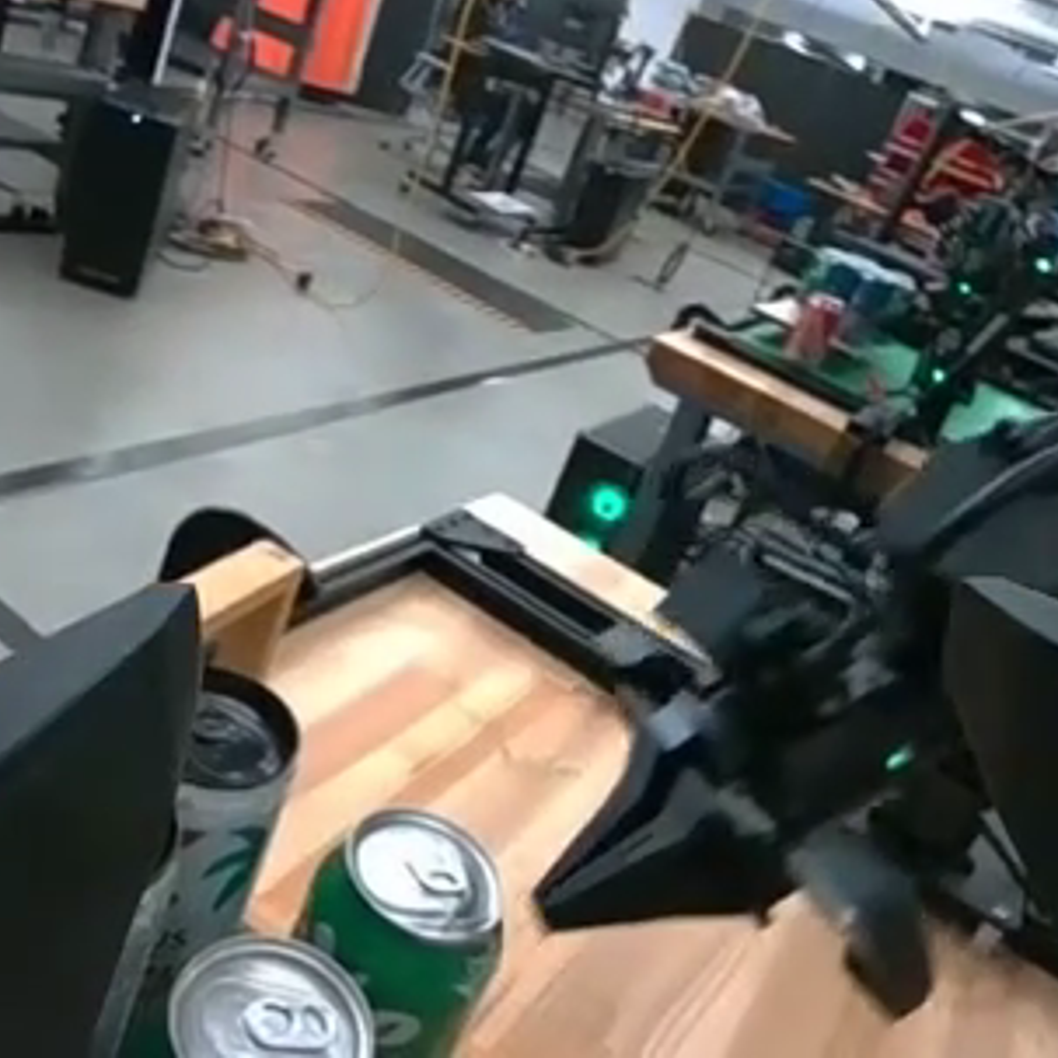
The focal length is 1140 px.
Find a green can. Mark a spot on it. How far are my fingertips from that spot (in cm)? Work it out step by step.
Where the fingertips would meet: at (586, 636), depth: about 11.0 cm
Green can: at (410, 895), depth: about 34.8 cm
Ahead = object depth - fingertip depth = 34.8 - 11.0 = 23.8 cm
Right of the fingertips: about -3.2 cm
Down from the fingertips: about 12.2 cm
Total distance = sqrt(ahead^2 + right^2 + down^2) = sqrt(23.8^2 + (-3.2)^2 + 12.2^2) = 26.9 cm
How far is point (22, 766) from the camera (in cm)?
7.3
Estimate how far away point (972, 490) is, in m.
0.370
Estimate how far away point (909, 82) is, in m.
4.899
